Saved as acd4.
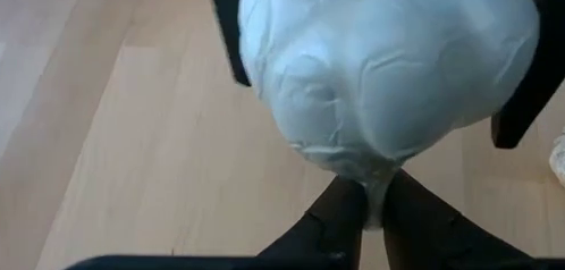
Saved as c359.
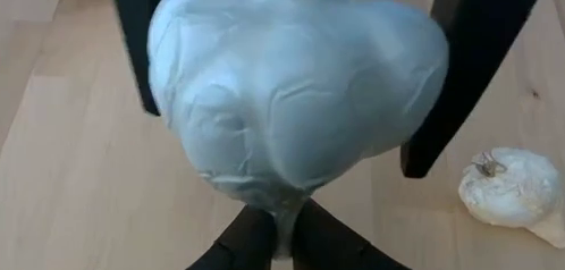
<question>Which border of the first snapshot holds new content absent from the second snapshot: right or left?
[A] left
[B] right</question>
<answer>A</answer>
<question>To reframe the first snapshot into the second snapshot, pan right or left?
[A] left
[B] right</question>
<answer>B</answer>
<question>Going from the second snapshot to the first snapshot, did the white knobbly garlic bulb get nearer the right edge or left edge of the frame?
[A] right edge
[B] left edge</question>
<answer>A</answer>
